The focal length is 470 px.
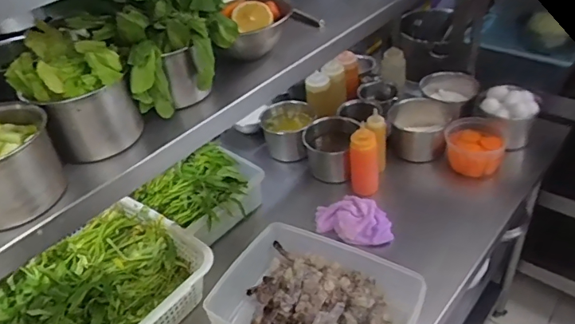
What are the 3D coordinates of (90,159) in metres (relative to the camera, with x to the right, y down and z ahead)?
(-0.233, -0.003, 0.551)

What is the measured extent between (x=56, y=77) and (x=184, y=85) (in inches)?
6.95

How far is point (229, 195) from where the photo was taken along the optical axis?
1.001 metres

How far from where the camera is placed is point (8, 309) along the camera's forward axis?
2.470 ft

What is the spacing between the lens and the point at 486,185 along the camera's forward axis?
1175mm

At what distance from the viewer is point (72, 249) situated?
881 mm

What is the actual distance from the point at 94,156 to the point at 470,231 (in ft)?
3.283

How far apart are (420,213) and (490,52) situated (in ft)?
1.553

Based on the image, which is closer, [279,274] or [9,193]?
[9,193]

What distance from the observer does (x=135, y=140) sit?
58.0cm

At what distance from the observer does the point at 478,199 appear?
119.5cm

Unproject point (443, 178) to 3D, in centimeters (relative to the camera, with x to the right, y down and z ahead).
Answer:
(39.2, 4.1, 116.7)

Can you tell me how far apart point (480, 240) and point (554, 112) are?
14.57 inches

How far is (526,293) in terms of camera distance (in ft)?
5.224

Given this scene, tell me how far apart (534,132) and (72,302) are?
3.491ft

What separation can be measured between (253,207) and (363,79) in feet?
1.668

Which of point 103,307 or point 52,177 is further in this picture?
point 103,307

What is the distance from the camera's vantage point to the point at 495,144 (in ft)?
3.639

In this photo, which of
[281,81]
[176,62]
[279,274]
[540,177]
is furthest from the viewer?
[540,177]

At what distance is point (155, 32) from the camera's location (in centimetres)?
53.6

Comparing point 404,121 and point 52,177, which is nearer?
point 52,177

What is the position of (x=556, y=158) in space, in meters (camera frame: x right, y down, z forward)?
(0.704, -0.009, 1.220)

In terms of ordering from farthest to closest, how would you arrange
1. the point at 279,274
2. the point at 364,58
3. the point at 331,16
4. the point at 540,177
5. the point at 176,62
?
the point at 364,58 → the point at 540,177 → the point at 331,16 → the point at 279,274 → the point at 176,62
